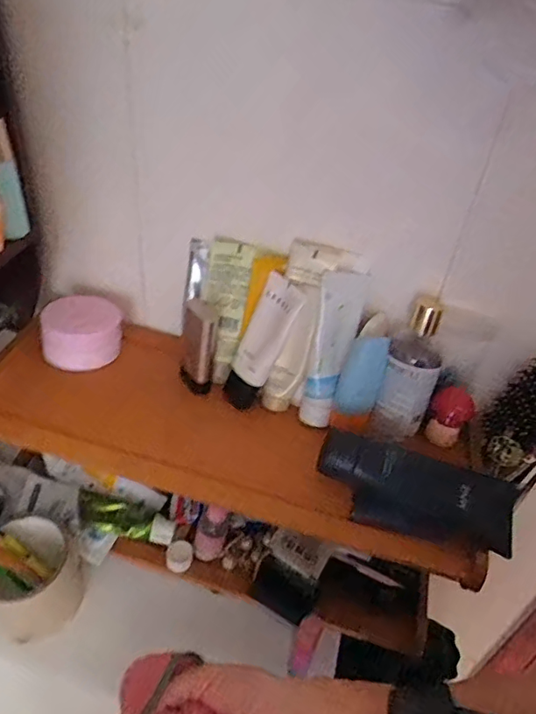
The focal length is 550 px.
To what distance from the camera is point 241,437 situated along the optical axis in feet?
1.701

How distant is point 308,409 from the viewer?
1.723 feet

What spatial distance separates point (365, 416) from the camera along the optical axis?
0.517 meters

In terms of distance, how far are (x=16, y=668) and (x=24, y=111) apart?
531 mm

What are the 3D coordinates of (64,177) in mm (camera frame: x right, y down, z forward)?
(-202, -179, 534)

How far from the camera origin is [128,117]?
479 millimetres

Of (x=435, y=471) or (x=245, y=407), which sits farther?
(x=245, y=407)

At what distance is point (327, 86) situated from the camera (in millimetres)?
454

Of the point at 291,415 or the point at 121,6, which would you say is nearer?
the point at 121,6

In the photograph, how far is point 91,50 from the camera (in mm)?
444

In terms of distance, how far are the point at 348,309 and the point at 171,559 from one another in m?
0.320

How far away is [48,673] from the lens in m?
0.542

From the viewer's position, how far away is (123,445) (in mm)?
507

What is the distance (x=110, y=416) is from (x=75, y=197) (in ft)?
0.737

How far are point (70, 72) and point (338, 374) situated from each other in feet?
1.171

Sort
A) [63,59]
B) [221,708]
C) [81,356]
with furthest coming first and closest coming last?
[81,356] > [63,59] > [221,708]

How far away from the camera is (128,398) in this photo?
1.816 ft

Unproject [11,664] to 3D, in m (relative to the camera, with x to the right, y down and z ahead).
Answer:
(-0.248, 0.297, 0.535)

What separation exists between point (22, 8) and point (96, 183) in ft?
0.498

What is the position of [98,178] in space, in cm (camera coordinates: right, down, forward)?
(-16.6, -17.4, 52.6)

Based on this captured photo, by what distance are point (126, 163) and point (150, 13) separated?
0.129 m

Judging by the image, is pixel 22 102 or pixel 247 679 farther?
pixel 22 102

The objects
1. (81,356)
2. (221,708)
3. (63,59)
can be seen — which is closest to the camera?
(221,708)
